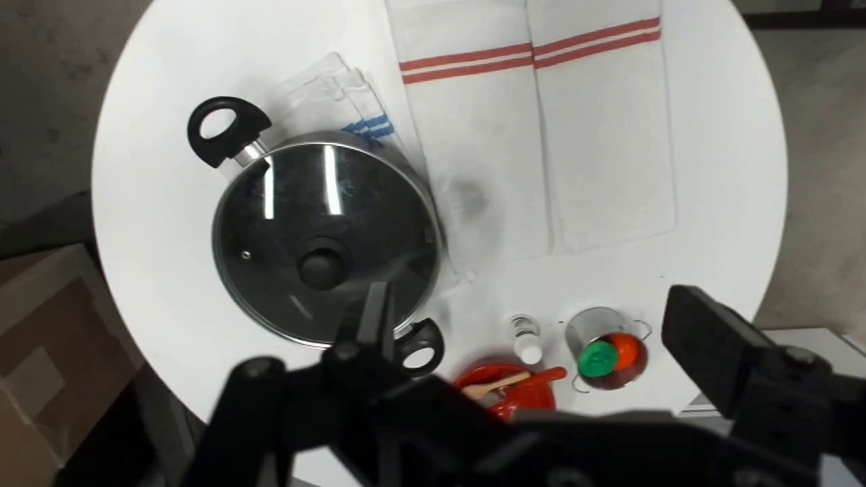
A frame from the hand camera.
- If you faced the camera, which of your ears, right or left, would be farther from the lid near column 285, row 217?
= left
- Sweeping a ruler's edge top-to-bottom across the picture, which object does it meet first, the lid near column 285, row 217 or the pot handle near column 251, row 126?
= the pot handle
